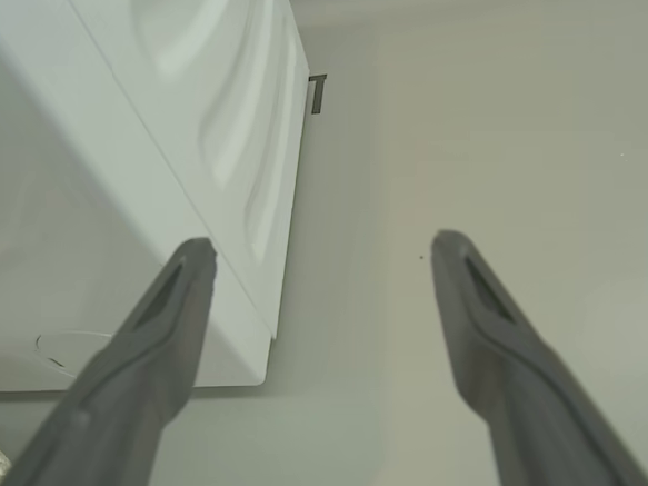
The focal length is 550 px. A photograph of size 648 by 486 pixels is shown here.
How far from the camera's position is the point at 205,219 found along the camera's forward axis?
0.360m

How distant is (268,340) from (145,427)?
0.390 metres

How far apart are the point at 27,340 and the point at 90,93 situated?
24.5 cm

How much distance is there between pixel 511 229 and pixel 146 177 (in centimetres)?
36.0

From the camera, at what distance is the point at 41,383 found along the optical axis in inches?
19.20

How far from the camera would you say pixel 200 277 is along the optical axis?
0.100 m

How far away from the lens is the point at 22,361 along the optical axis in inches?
17.75

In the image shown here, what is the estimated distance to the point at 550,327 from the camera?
46.2 centimetres

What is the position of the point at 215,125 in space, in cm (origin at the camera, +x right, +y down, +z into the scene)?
(-7.7, -8.3, 38.4)

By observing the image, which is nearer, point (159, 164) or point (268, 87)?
point (159, 164)

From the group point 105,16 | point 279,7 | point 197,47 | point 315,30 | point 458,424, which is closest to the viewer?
point 105,16

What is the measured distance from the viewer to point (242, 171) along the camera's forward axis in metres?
0.432

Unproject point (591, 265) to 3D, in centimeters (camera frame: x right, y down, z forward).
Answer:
(23.3, 1.9, 48.5)

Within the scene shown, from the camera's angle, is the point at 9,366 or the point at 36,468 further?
the point at 9,366

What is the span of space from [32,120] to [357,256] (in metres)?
0.362

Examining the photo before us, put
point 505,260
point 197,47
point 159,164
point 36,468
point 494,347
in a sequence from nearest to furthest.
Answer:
point 36,468
point 494,347
point 159,164
point 197,47
point 505,260

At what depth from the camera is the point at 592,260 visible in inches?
19.16

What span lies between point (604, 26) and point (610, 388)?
475 mm

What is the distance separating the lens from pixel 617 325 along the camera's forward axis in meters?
0.449

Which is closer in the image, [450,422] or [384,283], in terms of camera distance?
[450,422]

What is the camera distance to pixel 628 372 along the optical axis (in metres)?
0.427

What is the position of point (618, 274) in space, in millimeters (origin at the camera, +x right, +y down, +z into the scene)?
(250, 26, 473)

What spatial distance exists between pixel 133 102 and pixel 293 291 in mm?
292
